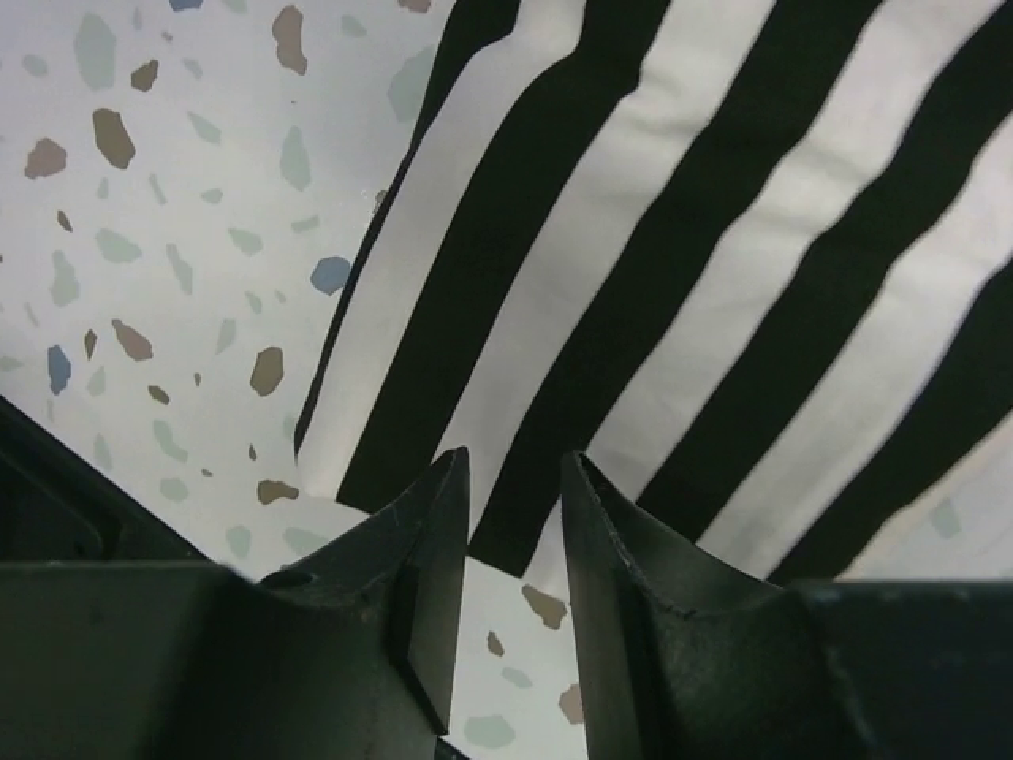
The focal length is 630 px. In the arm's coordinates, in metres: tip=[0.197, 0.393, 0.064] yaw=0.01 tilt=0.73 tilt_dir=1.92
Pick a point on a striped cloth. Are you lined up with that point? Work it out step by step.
Striped cloth: at (690, 241)
Going straight down, the gripper lands at: (550, 428)
Gap right in the image ≈ 0.038 m
Gap up in the image ≈ 0.053 m
Image right, in the arm's axes = (cos(yaw), sin(yaw)) = (cos(0.01), sin(0.01)) = (1.000, 0.010)
Image up, in the arm's axes = (-sin(yaw), cos(yaw)) = (-0.010, 1.000)
Move = gap right × image right + gap up × image up = 0.038 × (1.000, 0.010) + 0.053 × (-0.010, 1.000) = (0.037, 0.053) m
New position = tip + move = (0.197, 0.393) + (0.037, 0.053) = (0.234, 0.446) m
Length of the move = √(0.037² + 0.053²) = 0.065 m
Lined up (within 0.02 m)? 0.065 ≥ 0.02, so no
